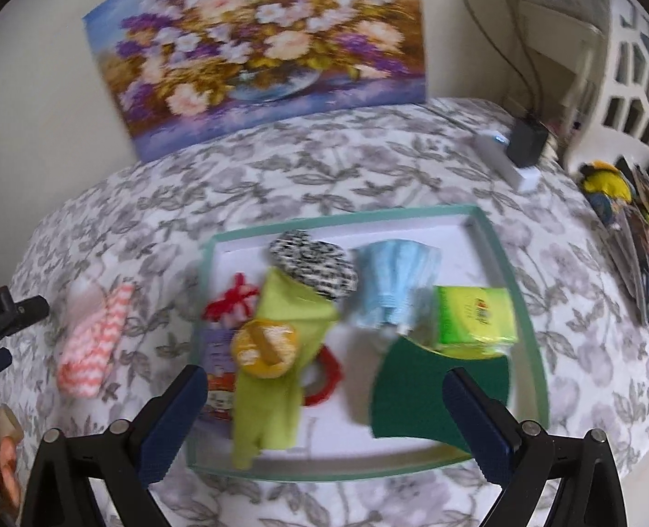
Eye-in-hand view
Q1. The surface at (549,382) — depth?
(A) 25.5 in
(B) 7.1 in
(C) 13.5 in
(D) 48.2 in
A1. B

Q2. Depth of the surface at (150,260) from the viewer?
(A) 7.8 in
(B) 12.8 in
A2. B

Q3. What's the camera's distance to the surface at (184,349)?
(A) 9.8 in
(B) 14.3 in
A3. A

